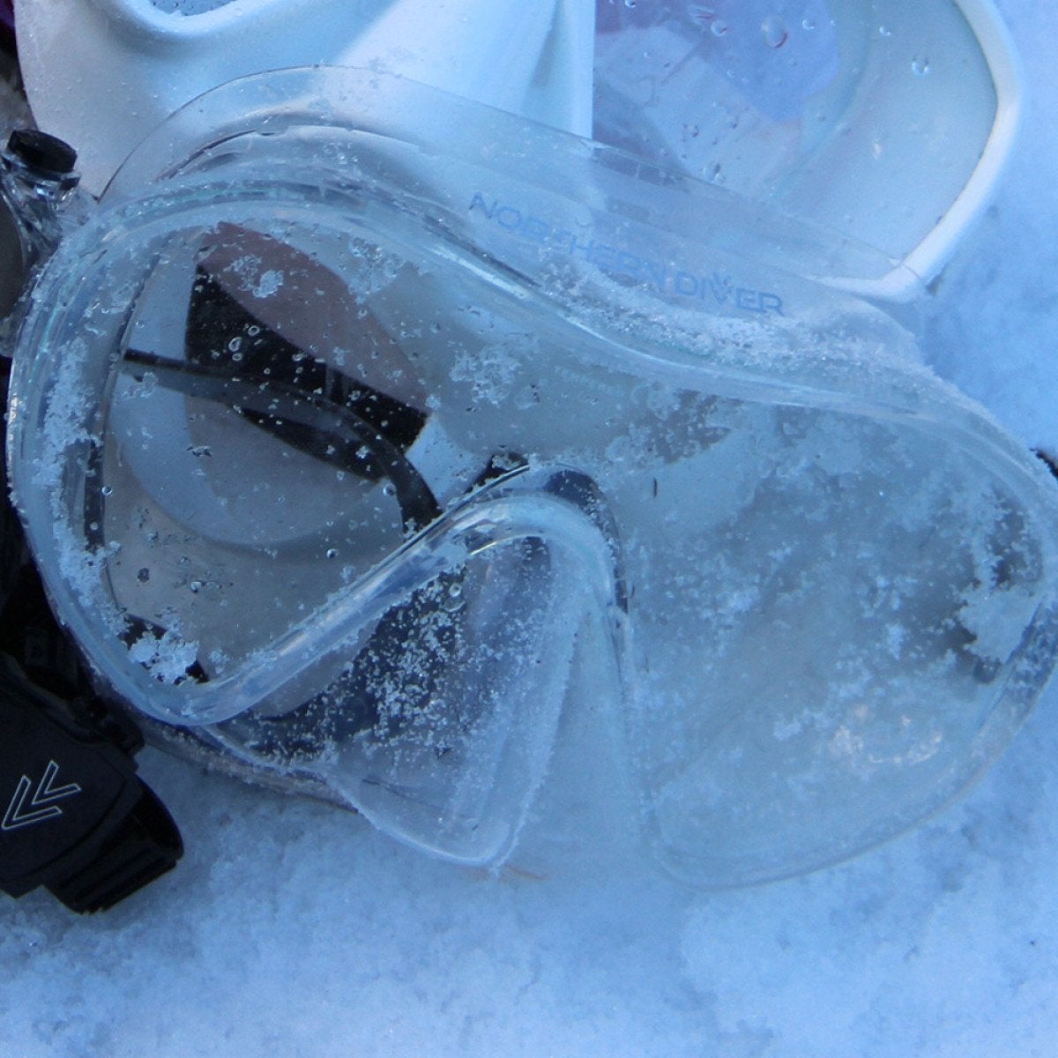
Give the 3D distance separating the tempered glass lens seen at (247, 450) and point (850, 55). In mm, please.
136 mm

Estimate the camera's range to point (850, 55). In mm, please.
300 mm

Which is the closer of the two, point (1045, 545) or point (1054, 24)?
point (1045, 545)

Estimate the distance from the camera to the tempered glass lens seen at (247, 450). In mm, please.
250 mm

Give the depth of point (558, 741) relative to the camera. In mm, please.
265 mm

